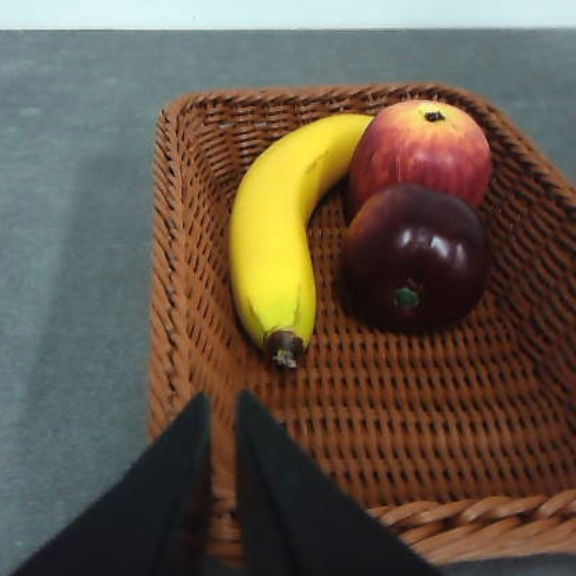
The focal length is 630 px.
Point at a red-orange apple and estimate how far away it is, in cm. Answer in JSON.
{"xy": [421, 150], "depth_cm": 30.3}
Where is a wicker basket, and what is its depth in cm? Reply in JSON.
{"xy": [463, 482], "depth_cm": 22.8}
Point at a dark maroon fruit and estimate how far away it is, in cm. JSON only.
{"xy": [414, 261], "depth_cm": 26.1}
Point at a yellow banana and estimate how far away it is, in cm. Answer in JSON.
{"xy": [276, 223], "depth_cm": 29.1}
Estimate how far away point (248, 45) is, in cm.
65.6
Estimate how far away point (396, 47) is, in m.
0.647
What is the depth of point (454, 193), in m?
0.303
